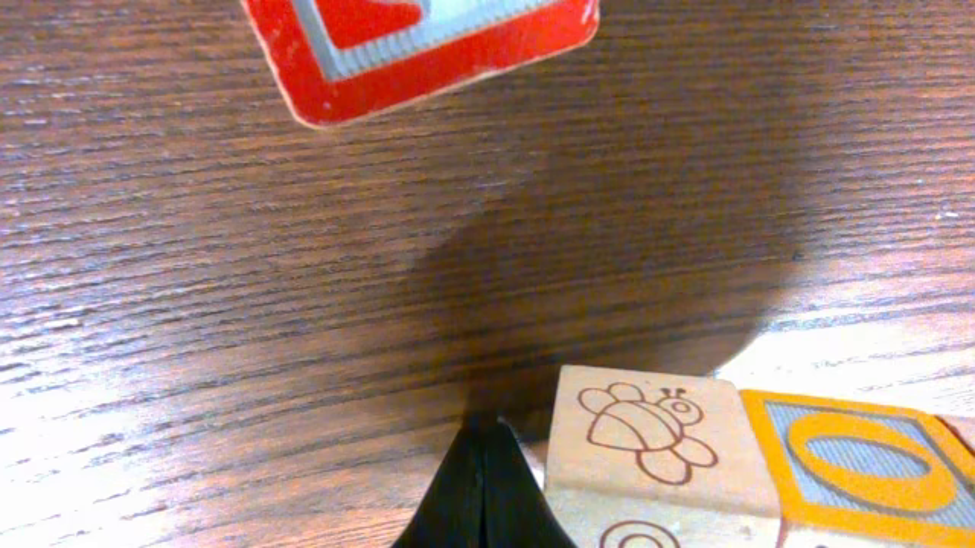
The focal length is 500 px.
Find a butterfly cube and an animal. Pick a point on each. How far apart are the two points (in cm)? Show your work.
Butterfly cube: pixel (658, 478), depth ≈ 6.8 cm
Animal: pixel (637, 425), depth ≈ 7.8 cm
Difference across the image ≈ 0.5 cm
Depth difference = 7.8 - 6.8 = 1.0 cm
Distance = sqrt(difference across the image^2 + depth difference^2) = sqrt(0.5^2 + 1.0^2) = 1.1 cm
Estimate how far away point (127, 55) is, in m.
0.062
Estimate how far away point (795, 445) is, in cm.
7.4
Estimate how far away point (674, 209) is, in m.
0.091
